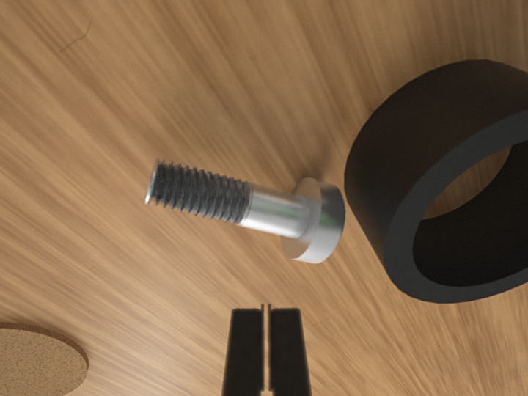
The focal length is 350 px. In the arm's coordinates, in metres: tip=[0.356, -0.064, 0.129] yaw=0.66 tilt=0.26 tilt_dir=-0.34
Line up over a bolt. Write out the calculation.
Bolt: at (257, 207)
Spot straight below the gripper: (238, 162)
Error right in the picture ≈ 0.006 m
Error up in the picture ≈ -0.006 m
Picture right, in the arm's axes = (cos(yaw), sin(yaw)) = (cos(0.66), sin(0.66)) = (0.790, 0.613)
Picture up, in the arm's axes = (-sin(yaw), cos(yaw)) = (-0.613, 0.790)
Move = error right × picture right + error up × picture up = 0.006 × (0.790, 0.613) + (-0.006) × (-0.613, 0.790) = (0.008, -0.001) m
Goal = tip + move = (0.356, -0.064) + (0.008, -0.001) = (0.364, -0.065) m
Length of the move = √(0.008² + (-0.001)²) = 0.008 m
Lined up before moving (within 0.02 m)? 0.008 < 0.02, so yes
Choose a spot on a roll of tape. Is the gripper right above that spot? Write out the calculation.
Roll of tape: at (424, 161)
Spot straight below the gripper: (238, 162)
Error right in the picture ≈ 0.062 m
Error up in the picture ≈ 0.021 m
Picture right, in the arm's axes = (cos(yaw), sin(yaw)) = (cos(0.66), sin(0.66)) = (0.790, 0.613)
Picture up, in the arm's axes = (-sin(yaw), cos(yaw)) = (-0.613, 0.790)
Move = error right × picture right + error up × picture up = 0.062 × (0.790, 0.613) + 0.021 × (-0.613, 0.790) = (0.036, 0.055) m
Goal = tip + move = (0.356, -0.064) + (0.036, 0.055) = (0.392, -0.009) m
Length of the move = √(0.036² + 0.055²) = 0.066 m
Lined up (within 0.02 m)? 0.066 ≥ 0.02, so no
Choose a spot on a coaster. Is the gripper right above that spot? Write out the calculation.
Coaster: at (39, 361)
Spot straight below the gripper: (238, 162)
Error right in the picture ≈ -0.132 m
Error up in the picture ≈ -0.129 m
Picture right, in the arm's axes = (cos(yaw), sin(yaw)) = (cos(0.66), sin(0.66)) = (0.790, 0.613)
Picture up, in the arm's axes = (-sin(yaw), cos(yaw)) = (-0.613, 0.790)
Move = error right × picture right + error up × picture up = -0.132 × (0.790, 0.613) + (-0.129) × (-0.613, 0.790) = (-0.025, -0.183) m
Goal = tip + move = (0.356, -0.064) + (-0.025, -0.183) = (0.331, -0.247) m
Length of the move = √((-0.025)² + (-0.183)²) = 0.185 m
Lined up (within 0.02 m)? 0.185 ≥ 0.02, so no
